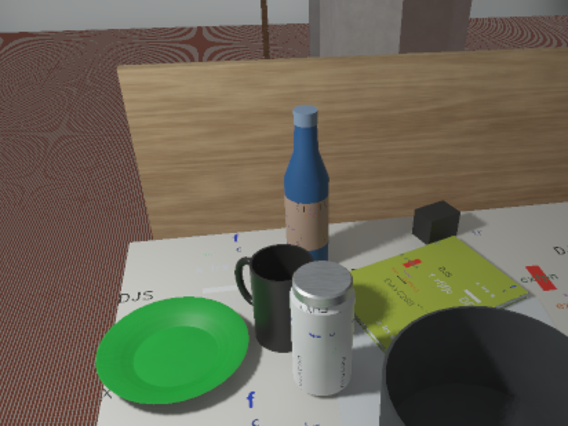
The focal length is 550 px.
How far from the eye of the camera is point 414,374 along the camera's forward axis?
22.30 inches

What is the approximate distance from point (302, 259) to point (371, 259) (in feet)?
0.604

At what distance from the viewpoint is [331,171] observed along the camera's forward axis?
114.0 cm

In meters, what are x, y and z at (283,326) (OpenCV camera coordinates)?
(0.000, 0.130, 0.631)

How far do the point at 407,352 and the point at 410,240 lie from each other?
0.330 metres

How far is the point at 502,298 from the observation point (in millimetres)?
704

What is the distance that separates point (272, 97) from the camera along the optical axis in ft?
3.431

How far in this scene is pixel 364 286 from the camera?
738mm

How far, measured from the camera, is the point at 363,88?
1056mm

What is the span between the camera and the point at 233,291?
757 mm

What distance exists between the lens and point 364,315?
0.689 m

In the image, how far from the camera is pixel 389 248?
32.59 inches

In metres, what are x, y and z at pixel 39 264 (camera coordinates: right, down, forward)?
(-0.862, 0.185, 2.042)

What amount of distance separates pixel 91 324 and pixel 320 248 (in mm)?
1218

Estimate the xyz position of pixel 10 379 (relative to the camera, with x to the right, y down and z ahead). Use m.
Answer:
(-0.755, 0.465, 1.580)
